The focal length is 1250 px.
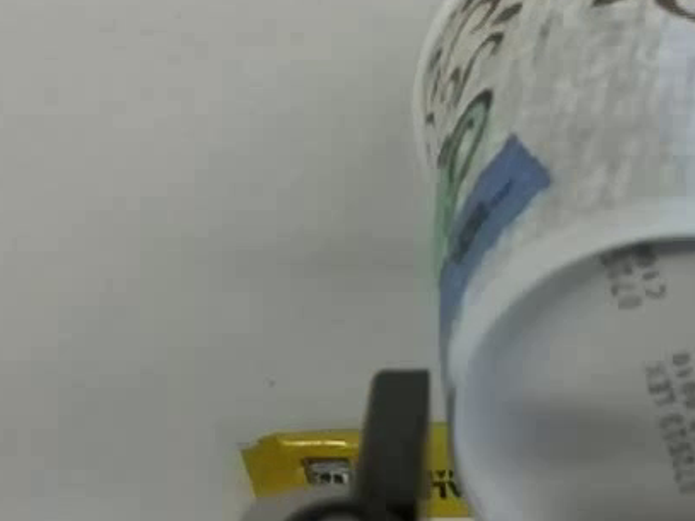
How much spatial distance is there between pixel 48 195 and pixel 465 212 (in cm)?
12.8

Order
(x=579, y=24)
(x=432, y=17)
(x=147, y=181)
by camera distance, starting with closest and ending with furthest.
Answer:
1. (x=579, y=24)
2. (x=432, y=17)
3. (x=147, y=181)

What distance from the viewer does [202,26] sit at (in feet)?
0.835

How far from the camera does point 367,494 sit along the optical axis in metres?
0.128

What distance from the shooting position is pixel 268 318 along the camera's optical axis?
0.938 ft

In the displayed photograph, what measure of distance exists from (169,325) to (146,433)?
32mm

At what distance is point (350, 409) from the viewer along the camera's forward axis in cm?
29.5

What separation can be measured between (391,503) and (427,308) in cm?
15.1

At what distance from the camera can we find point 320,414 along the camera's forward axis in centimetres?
29.7

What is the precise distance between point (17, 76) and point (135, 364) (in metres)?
0.072

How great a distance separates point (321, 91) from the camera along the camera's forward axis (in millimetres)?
258

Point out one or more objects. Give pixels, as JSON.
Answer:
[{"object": "yellow packet", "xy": [297, 463]}]

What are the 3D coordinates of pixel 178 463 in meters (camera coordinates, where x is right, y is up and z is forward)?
(-0.040, -0.050, 0.310)

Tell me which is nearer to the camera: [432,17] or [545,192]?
[545,192]

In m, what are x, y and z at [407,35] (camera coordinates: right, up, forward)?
(0.012, 0.045, 0.249)

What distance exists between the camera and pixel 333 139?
0.860ft

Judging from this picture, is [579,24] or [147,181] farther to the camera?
[147,181]

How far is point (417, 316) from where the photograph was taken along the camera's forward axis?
280mm
